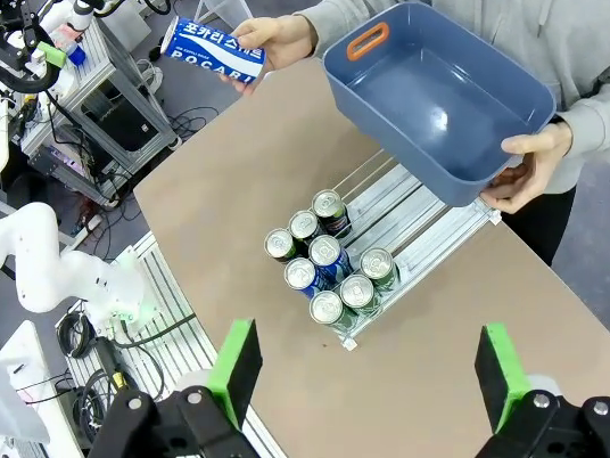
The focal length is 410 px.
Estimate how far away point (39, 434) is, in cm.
70.6
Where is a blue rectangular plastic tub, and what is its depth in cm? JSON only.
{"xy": [419, 82], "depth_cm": 60.9}
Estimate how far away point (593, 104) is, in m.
0.455
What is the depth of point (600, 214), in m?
1.613
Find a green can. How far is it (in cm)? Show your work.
Pixel: (328, 310)
Edge pixels: (321, 324), (342, 303)
Apparent span = √((342 - 321)² + (324 - 303)²) = 30 px
True span ≈ 4.6 cm
Depth = focal length · true span / apparent span = 410 · 4.6 / 30 = 62.9 cm
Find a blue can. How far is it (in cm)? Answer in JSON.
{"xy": [198, 45], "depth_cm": 44.4}
